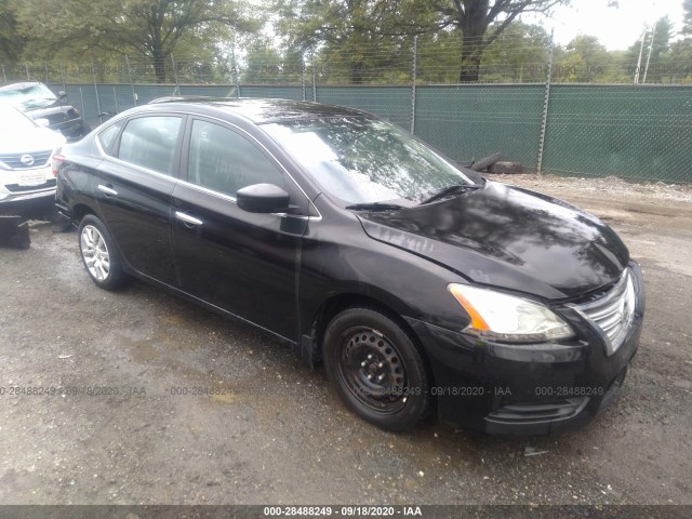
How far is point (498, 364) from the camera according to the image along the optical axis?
87.2 inches

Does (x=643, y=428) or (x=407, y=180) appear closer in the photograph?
(x=643, y=428)

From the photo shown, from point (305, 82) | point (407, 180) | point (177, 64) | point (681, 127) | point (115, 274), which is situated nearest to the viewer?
point (407, 180)

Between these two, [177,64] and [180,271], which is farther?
[177,64]

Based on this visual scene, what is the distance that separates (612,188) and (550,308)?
834 cm

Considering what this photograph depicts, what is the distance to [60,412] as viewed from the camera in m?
2.91

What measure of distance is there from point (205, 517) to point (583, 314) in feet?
6.33

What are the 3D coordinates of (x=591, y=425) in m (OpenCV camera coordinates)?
(1.35, 0.91, 2.75)

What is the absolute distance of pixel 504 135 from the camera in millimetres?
11078

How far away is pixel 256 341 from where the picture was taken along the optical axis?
3703 mm

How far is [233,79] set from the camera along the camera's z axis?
1569 centimetres

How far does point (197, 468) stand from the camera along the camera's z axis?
2.48 m

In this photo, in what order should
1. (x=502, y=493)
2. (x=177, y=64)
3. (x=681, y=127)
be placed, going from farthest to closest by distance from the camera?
(x=177, y=64) → (x=681, y=127) → (x=502, y=493)

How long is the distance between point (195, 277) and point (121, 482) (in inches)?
58.1

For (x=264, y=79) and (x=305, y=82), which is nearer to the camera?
(x=305, y=82)

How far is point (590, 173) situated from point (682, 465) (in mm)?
8839

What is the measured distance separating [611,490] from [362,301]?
147 cm

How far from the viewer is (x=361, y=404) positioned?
278cm

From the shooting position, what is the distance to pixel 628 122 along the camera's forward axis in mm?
9531

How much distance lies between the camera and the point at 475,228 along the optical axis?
270 centimetres

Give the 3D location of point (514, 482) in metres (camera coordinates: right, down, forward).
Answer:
(0.81, 1.07, 2.39)

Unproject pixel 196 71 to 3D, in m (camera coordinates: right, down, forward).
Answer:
(-5.92, -7.41, 19.72)

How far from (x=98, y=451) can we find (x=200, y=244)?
1.37 meters
